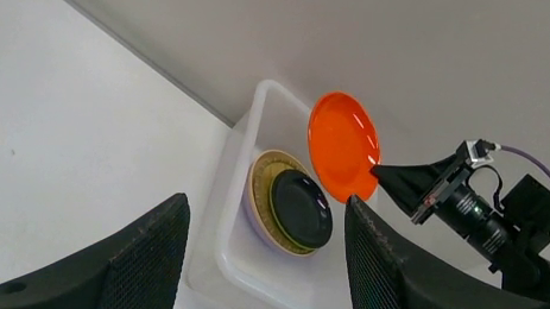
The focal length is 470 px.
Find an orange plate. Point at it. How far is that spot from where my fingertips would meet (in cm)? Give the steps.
Where the fingertips would meet: at (263, 201), depth ≈ 14.9 cm
Orange plate: at (345, 147), depth ≈ 62.4 cm
Forward = object depth − fingertip depth = 62.4 − 14.9 = 47.5 cm
Right of the fingertips ≈ 8.9 cm
Down from the fingertips ≈ -1.9 cm
Distance = √(forward² + right² + down²) = √(47.5² + 8.9² + (-1.9)²) = 48.4 cm
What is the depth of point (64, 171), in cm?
59.8
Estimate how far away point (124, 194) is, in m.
0.645
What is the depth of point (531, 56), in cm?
72.0
